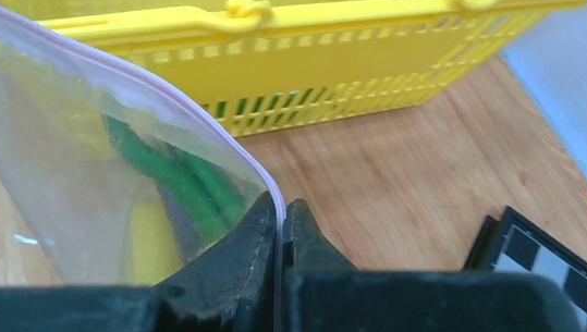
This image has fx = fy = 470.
> Estimate the distance from the camera to the point at column 194, row 265.
About 0.091 m.
> Depth check: is the point at column 321, row 97 in front of the point at column 453, row 95 from the camera's point of view?
Yes.
> Between the point at column 194, row 265 and the point at column 292, row 24, how far is it?
About 0.201 m.
> Could you check which is nearer to the camera, the point at column 402, row 162 or the point at column 489, row 40?
The point at column 489, row 40.
> What's the z-distance of the point at column 292, row 24 from the camera?
About 0.264 m.
> I'd like the distance from the camera to the point at column 179, row 60.
About 0.288 m.
